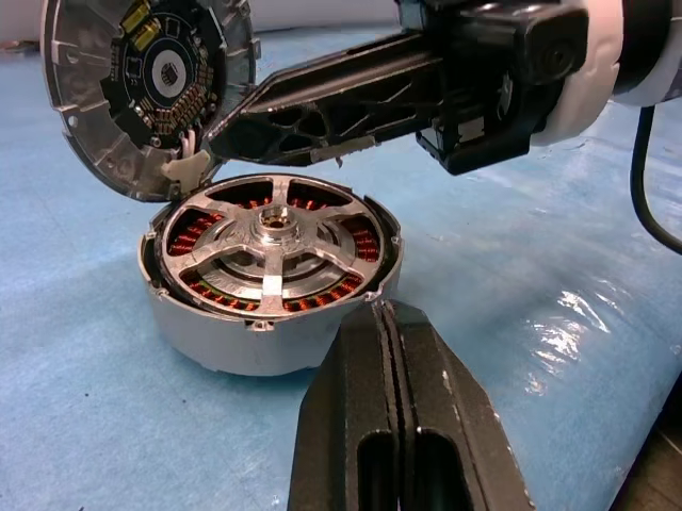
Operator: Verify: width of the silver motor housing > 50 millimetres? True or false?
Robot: True.
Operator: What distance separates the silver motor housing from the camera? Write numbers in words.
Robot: One hundred thirty-one millimetres.
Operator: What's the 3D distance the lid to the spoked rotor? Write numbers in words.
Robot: Sixty-five millimetres.
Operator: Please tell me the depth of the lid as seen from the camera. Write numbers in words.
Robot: One hundred thirty-eight millimetres.
